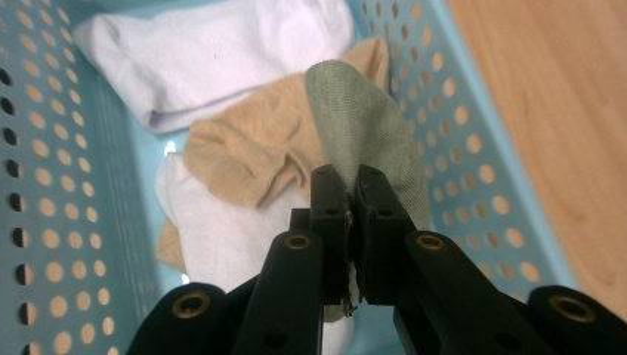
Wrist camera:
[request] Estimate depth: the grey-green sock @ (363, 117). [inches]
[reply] 3.7 in.
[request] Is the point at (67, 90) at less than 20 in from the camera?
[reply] Yes.
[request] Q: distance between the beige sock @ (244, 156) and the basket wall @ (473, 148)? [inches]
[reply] 4.8 in.
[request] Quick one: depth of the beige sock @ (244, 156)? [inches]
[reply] 7.5 in.
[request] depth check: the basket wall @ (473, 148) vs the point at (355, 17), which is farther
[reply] The point at (355, 17).
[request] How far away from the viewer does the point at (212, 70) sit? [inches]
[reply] 8.4 in.
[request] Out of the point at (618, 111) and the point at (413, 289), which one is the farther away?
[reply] The point at (618, 111).
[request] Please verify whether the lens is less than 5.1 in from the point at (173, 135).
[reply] No.
